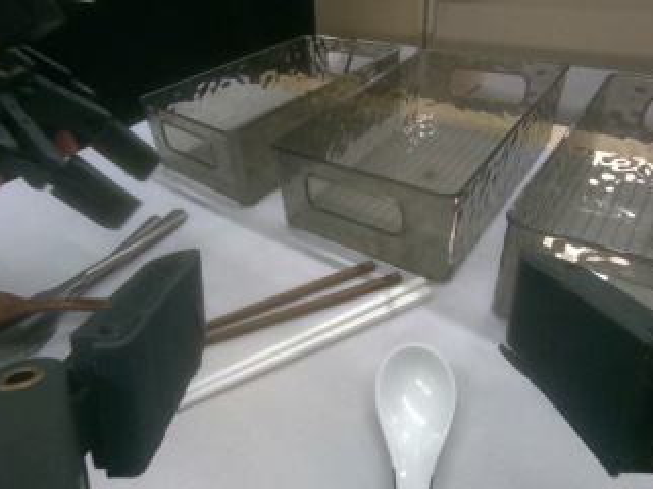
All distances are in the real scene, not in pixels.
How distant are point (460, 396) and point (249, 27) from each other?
2.622ft

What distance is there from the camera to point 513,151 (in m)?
0.345

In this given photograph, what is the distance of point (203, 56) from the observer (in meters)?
0.830

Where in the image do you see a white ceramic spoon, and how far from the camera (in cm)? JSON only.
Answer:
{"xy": [415, 406], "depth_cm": 23.7}

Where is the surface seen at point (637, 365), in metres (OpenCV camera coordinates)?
(0.046, 0.018, 0.066)

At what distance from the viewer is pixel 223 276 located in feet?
1.133

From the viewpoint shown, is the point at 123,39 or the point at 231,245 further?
the point at 123,39

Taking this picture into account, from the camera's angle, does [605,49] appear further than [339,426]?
Yes

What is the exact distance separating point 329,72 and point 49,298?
0.438 m

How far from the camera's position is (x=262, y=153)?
1.314 feet

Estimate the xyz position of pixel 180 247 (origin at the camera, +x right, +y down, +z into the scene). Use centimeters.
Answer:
(-12.6, 0.3, 38.0)

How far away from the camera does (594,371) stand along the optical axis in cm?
7.4

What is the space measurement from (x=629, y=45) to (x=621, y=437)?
75.8 centimetres

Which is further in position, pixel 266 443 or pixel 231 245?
pixel 231 245

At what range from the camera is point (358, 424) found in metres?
0.243

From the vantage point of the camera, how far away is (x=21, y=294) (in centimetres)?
34.9

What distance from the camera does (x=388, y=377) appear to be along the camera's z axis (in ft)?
0.813

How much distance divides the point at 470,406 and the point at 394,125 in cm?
33.6
